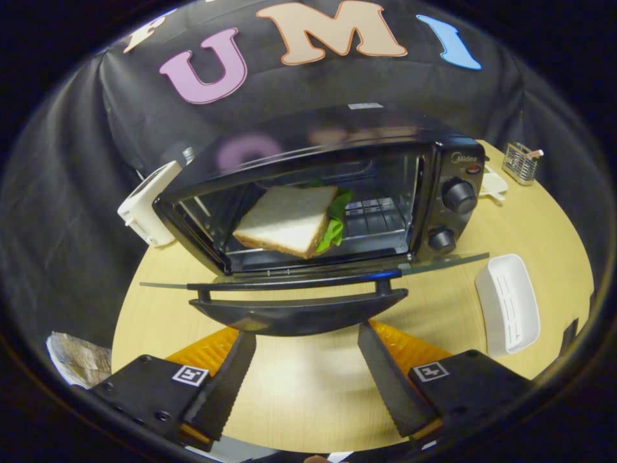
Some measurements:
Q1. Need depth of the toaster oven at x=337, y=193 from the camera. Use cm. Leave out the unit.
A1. 25

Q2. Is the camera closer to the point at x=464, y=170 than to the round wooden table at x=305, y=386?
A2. Yep.

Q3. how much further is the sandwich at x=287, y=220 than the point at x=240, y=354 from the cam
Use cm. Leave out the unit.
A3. 13

